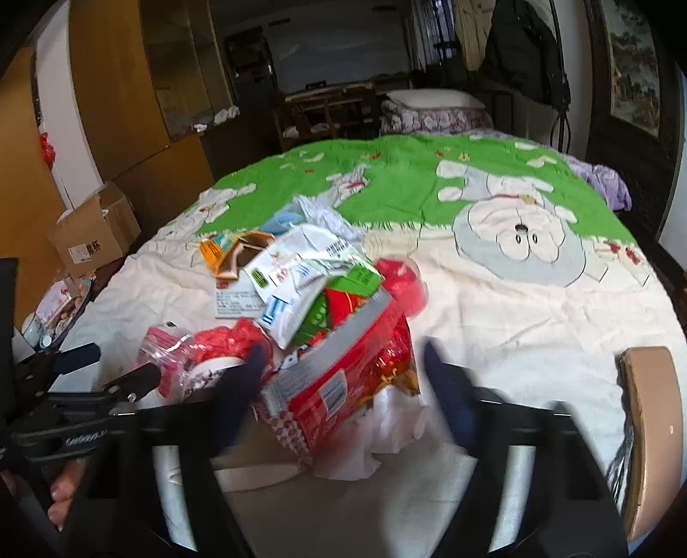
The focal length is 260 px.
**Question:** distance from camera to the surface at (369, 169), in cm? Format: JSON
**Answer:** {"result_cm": 43.0}

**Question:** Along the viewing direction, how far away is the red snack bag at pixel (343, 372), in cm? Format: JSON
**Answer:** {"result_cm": 10.4}

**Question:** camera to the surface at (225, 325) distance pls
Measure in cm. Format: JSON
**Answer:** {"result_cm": 23.1}

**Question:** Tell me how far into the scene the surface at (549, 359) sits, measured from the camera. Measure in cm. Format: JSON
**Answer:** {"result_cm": 14.4}

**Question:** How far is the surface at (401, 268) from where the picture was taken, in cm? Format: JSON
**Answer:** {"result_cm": 20.4}

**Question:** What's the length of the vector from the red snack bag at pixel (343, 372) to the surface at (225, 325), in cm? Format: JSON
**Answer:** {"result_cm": 17.0}

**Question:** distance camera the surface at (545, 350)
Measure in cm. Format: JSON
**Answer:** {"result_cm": 15.0}

